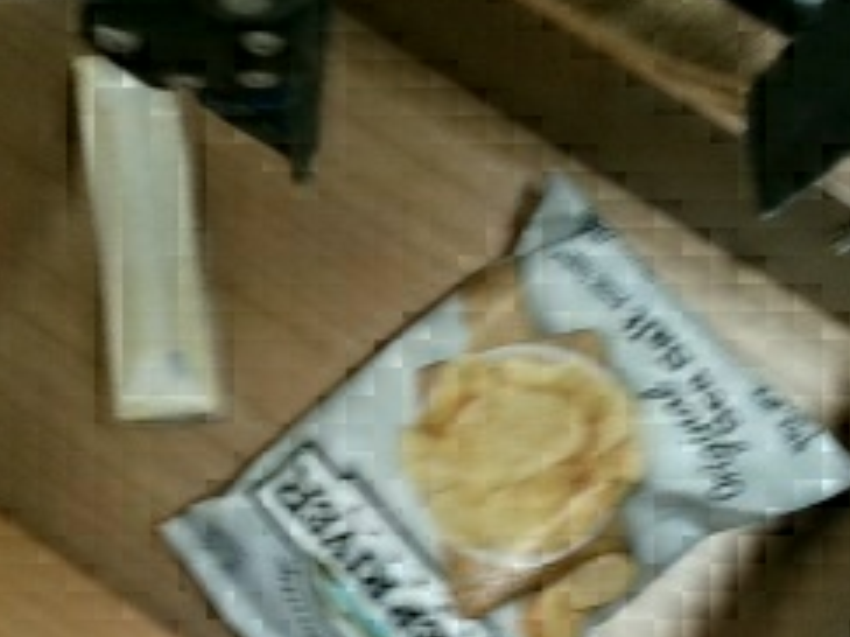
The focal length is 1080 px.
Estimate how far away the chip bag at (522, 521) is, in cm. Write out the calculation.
True size ≈ 11.1 cm
Opposite edges: (374, 357), (608, 617)
Size in the image = √((608 − 374)² + (617 − 357)²) = 350 px
Distance from the camera = focal length × true size ÷ size in the image = 1080 × 11.1 ÷ 350 = 34.3 cm
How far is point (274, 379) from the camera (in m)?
0.37
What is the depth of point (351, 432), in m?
0.34
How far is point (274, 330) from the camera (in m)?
0.37
